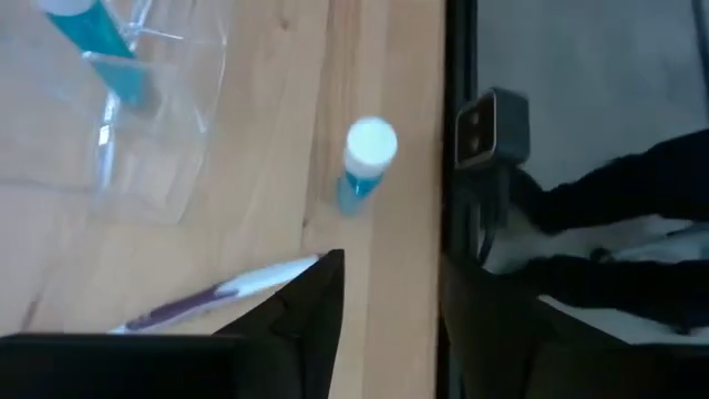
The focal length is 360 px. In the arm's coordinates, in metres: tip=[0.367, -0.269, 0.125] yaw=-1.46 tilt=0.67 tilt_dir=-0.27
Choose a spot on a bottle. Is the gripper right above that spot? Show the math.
Bottle: pixel (370, 147)
Going straight down, the gripper lands at: (316, 284)
Gap right in the image ≈ 0.009 m
Gap up in the image ≈ 0.058 m
Image right, in the arm's axes = (cos(yaw), sin(yaw)) = (cos(-1.46), sin(-1.46)) = (0.111, -0.994)
Image up, in the arm's axes = (-sin(yaw), cos(yaw)) = (0.994, 0.111)
Move = gap right × image right + gap up × image up = 0.009 × (0.111, -0.994) + 0.058 × (0.994, 0.111) = (0.059, -0.003) m
New position = tip + move = (0.367, -0.269) + (0.059, -0.003) = (0.426, -0.272) m
Length of the move = √(0.059² + (-0.003)²) = 0.059 m
Lined up (within 0.02 m)? 0.059 ≥ 0.02, so no
